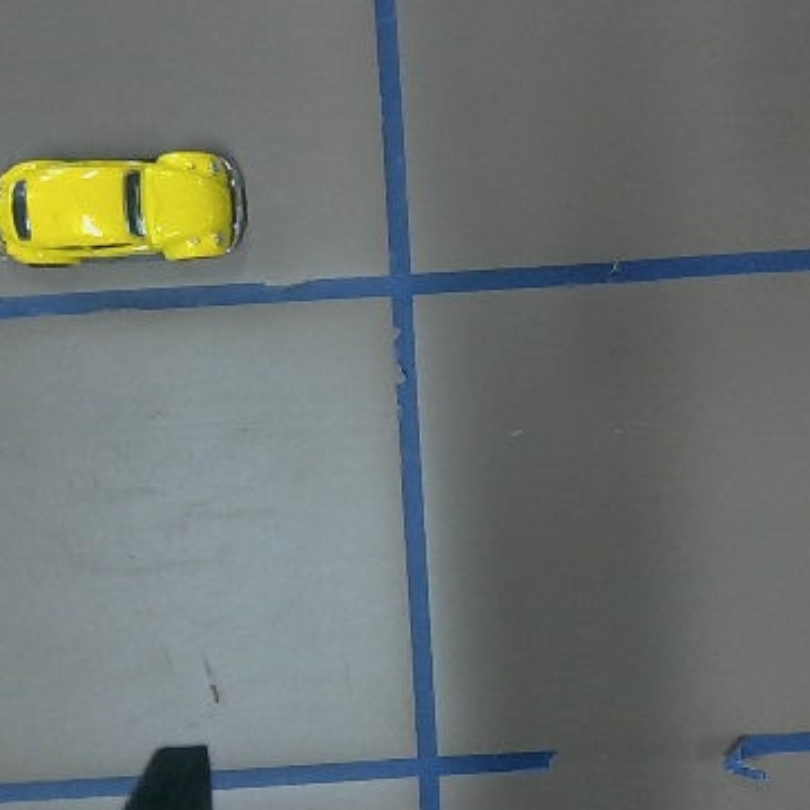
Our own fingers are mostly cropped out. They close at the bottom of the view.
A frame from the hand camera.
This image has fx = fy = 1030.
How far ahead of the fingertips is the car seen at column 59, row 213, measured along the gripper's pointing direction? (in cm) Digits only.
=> 29.9
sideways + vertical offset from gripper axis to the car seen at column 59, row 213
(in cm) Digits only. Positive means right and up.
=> [-17.9, 10.6]
